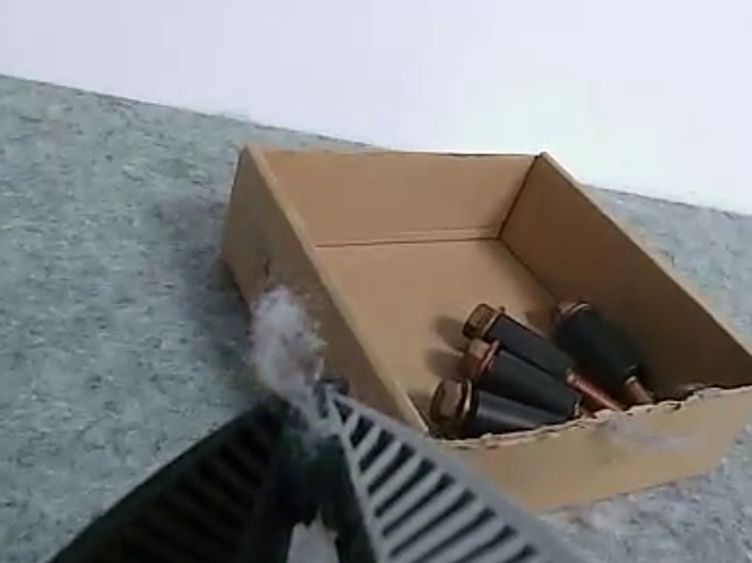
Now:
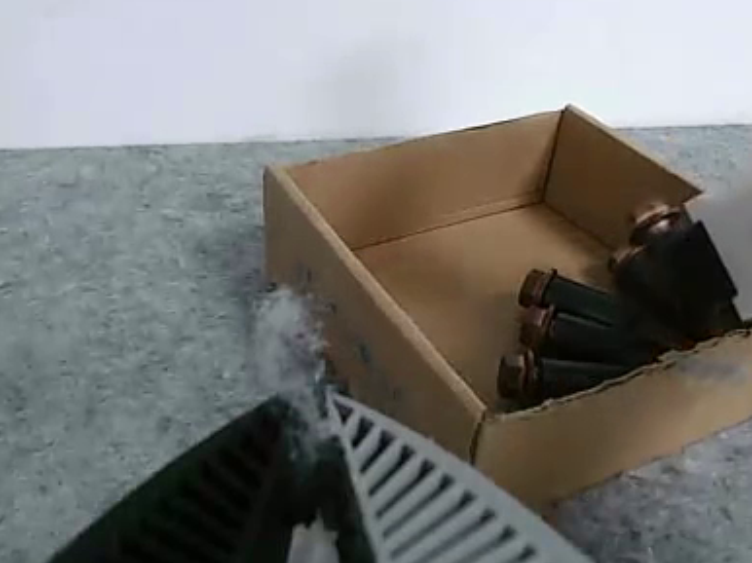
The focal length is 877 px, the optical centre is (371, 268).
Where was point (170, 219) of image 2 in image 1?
[130, 176]
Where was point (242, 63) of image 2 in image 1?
[233, 37]
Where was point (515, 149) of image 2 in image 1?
[486, 183]
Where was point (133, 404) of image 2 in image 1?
[64, 356]
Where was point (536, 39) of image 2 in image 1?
[521, 81]
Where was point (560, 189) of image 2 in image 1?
[518, 230]
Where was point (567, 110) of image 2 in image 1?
[541, 157]
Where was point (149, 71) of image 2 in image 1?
[137, 23]
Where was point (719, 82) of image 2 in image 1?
[679, 161]
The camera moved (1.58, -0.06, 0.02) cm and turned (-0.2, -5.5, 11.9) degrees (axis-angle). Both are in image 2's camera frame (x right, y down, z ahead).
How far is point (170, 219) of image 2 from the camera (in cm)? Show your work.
Same point in image 1: (130, 176)
Lens distortion: small
With the camera's turn undone = (130, 176) rotated by (0.2, 5.5, -11.9) degrees = (204, 217)
Shift in x = 204 - 170 = 34 px
Pixels from centre = 204 - 371 = -167 px
Depth = (focal length · move right - pixels from centre · move ahead) / shift = (877 · 1.58 - (-167) · 0.02) / 34 = (1385.66 - (-3.34)) / 34 = 1389 / 34 = 40.9 cm
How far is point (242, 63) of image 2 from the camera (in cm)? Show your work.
Same point in image 1: (233, 37)
Lens distortion: small
With the camera's turn undone = (233, 37) rotated by (0.2, 5.5, -11.9) degrees = (273, 61)
Shift in x = 273 - 242 = 31 px
Pixels from centre = 273 - 371 = -98 px
Depth = (focal length · move right - pixels from centre · move ahead) / shift = (877 · 1.58 - (-98) · 0.02) / 31 = (1385.66 - (-1.96)) / 31 = 1387.62 / 31 = 44.8 cm
